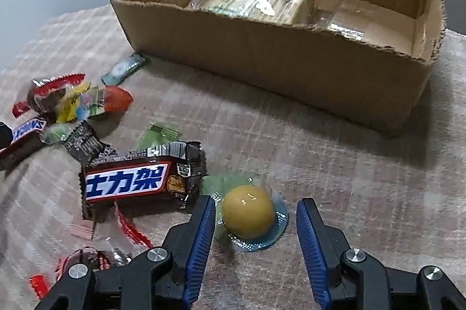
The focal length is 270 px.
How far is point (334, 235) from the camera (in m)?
0.088
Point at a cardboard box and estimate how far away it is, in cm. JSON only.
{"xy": [371, 82], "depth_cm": 12.9}
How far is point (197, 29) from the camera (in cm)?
16.3
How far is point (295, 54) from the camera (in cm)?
14.0
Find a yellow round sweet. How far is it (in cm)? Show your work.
Position in the image: (247, 211)
Opposite edges: (239, 186), (256, 238)
Apparent span = √((256 − 239)² + (238 − 186)²) = 55 px
Physical span ≈ 2.7 cm
Depth = focal length × physical span ÷ apparent span = 270 × 2.7 ÷ 55 = 13.3 cm
